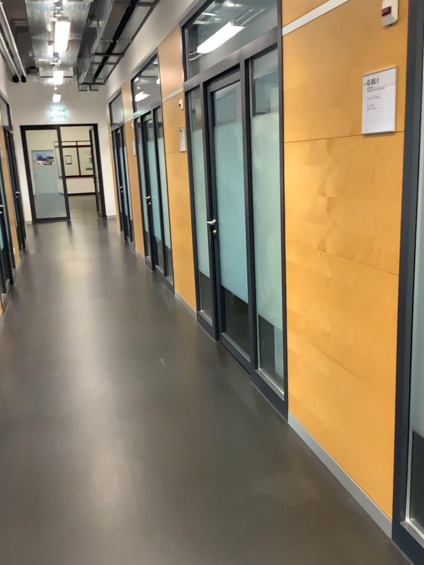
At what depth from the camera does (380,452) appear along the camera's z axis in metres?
2.19

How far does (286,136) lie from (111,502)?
1877 millimetres

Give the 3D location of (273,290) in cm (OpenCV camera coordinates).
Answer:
(37, 5, 337)

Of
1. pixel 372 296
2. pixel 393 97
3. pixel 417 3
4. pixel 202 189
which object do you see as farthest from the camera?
pixel 202 189

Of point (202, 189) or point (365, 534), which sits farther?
point (202, 189)

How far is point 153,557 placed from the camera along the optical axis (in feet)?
7.09

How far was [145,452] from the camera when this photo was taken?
9.61ft

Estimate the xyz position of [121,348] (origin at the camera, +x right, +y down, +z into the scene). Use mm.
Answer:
(-730, 535, 4522)

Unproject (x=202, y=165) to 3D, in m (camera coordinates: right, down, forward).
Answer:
(-0.08, -1.02, 4.83)

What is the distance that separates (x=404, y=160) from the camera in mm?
1869

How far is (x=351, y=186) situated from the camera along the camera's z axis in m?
2.25

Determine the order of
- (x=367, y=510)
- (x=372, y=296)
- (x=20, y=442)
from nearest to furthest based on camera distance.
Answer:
(x=372, y=296), (x=367, y=510), (x=20, y=442)

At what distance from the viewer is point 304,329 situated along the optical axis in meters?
2.84

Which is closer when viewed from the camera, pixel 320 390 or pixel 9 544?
pixel 9 544

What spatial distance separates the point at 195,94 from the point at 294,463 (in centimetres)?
328

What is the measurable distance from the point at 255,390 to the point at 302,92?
191cm

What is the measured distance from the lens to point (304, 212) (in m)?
2.69

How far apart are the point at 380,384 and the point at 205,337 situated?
2.68 meters

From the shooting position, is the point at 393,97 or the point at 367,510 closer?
the point at 393,97

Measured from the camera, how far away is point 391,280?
79.1 inches

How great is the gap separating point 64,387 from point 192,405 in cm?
95

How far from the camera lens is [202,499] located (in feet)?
8.23

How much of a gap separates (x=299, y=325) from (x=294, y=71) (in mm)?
1238
